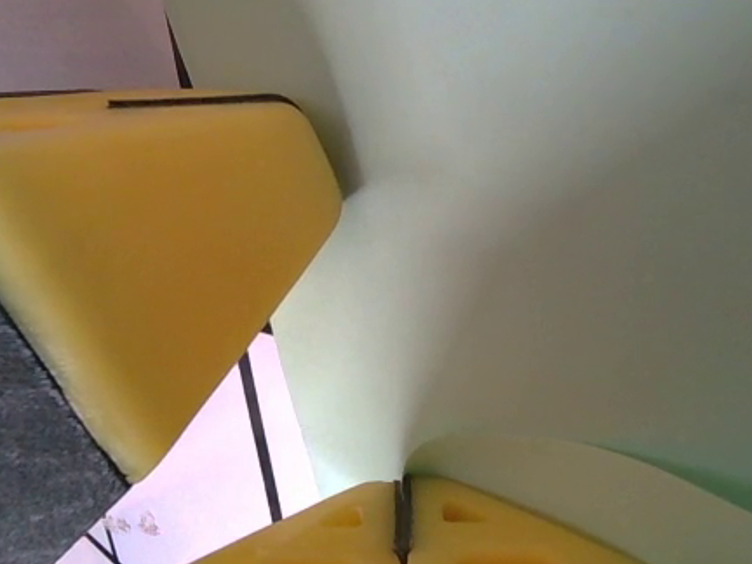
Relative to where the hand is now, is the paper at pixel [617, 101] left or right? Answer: right
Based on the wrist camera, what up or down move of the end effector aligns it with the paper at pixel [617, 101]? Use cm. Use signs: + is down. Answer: -6
